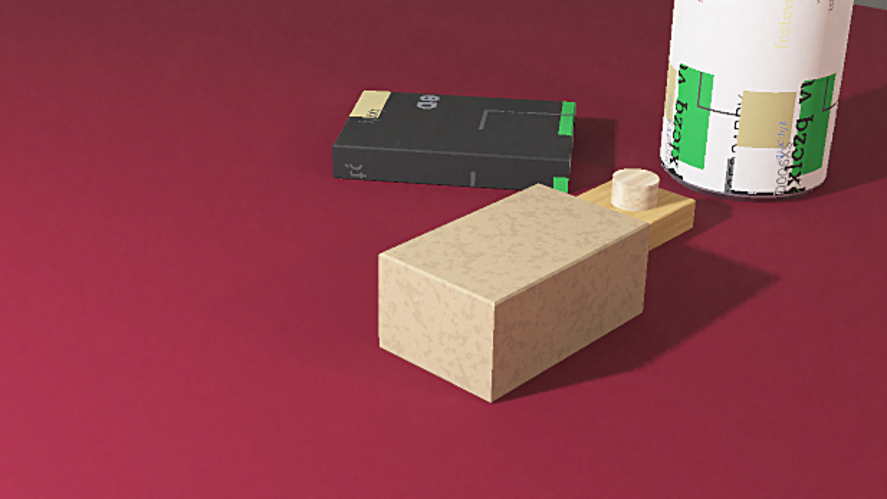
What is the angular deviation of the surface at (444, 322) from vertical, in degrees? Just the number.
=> 0
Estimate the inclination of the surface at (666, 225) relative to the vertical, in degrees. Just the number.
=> 1
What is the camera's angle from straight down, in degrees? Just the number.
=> 64
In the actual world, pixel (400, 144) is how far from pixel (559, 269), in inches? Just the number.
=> 6.7
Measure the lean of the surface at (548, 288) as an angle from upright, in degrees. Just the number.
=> 0
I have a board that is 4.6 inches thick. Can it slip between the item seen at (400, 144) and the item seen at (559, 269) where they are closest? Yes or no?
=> no
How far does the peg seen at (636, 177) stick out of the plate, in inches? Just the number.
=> 0.4
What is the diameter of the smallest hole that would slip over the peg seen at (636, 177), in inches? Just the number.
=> 0.7
